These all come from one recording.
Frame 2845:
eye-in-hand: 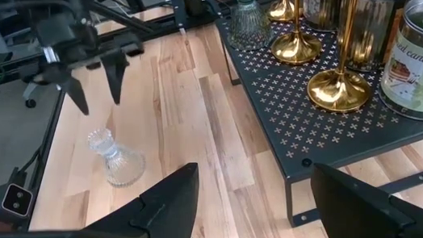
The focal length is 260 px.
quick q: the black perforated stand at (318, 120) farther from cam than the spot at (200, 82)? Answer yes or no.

no

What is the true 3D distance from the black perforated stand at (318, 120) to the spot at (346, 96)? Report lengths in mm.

roughly 40 mm

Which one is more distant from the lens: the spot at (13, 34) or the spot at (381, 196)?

the spot at (13, 34)

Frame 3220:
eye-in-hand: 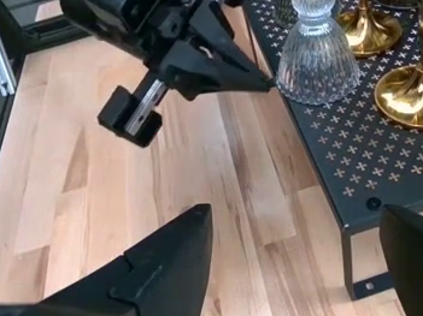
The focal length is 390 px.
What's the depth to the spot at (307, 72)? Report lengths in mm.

roughly 303 mm

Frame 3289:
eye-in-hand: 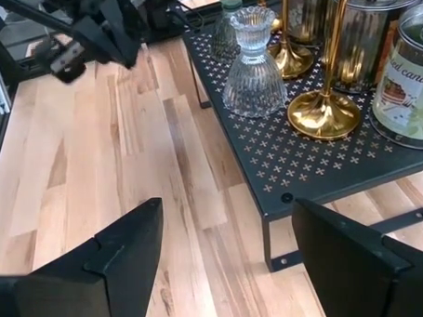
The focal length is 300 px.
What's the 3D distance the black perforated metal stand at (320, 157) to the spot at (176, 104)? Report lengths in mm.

roughly 344 mm

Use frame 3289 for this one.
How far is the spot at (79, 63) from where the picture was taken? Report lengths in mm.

roughly 351 mm

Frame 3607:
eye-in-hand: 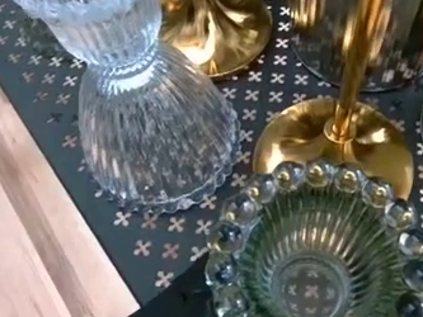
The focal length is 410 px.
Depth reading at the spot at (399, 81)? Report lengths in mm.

roughly 182 mm

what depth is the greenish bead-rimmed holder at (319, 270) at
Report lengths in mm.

roughly 76 mm

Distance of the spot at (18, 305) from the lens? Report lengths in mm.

roughly 308 mm

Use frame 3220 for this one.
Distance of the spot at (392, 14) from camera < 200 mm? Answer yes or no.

no

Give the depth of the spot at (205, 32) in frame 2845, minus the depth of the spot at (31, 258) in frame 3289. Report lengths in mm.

298 mm

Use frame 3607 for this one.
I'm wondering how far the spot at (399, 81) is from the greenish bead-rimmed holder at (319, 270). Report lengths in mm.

roughly 138 mm

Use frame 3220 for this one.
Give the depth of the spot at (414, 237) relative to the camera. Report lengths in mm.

roughly 81 mm

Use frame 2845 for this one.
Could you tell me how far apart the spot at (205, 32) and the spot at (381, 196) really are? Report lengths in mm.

roughly 680 mm

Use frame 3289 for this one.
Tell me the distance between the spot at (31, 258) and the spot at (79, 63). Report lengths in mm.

roughly 269 mm

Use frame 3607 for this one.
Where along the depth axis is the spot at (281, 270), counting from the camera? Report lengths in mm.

roughly 77 mm

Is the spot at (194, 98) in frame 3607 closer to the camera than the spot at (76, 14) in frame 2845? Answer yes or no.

yes

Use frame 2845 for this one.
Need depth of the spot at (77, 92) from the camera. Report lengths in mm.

roughly 431 mm

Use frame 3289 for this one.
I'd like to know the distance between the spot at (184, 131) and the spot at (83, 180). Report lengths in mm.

roughly 181 mm

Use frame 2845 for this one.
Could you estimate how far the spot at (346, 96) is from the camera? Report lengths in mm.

roughly 266 mm

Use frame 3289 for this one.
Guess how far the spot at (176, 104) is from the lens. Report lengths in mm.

roughly 557 mm

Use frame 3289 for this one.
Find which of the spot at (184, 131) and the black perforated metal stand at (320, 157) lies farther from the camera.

the spot at (184, 131)

